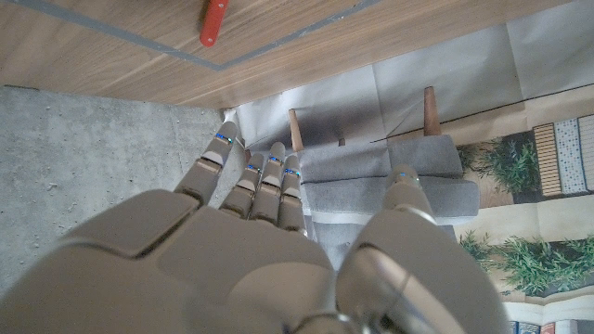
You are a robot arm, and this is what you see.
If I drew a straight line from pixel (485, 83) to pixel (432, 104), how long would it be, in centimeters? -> 9.1
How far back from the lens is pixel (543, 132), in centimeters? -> 37.8
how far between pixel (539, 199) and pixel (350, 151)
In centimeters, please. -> 37.3
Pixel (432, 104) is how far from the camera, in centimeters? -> 46.4
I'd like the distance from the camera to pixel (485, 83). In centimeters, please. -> 41.1
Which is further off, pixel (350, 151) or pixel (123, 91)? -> pixel (350, 151)
